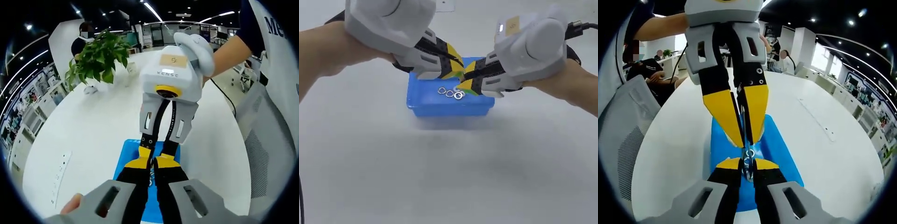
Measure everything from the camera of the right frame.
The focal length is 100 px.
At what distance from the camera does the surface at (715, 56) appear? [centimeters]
7.0 cm
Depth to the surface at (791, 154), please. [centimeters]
20.0 cm
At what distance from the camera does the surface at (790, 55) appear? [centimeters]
350.3 cm
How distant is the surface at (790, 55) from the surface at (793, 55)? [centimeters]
19.1 cm
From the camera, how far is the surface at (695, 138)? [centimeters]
19.6 cm
